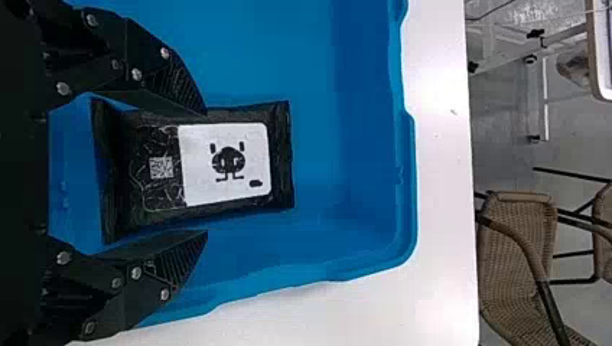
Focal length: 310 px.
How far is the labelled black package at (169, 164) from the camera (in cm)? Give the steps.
True span ≈ 12.6 cm
Endpoints: (101, 170), (291, 155)
Span in the image = √((291 - 101)² + (170 - 155)²) = 191 px
Depth = focal length × true span / span in the image = 310 × 12.6 / 191 = 20.5 cm
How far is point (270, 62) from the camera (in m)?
0.271
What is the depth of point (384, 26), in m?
0.257
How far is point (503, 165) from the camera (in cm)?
170.6
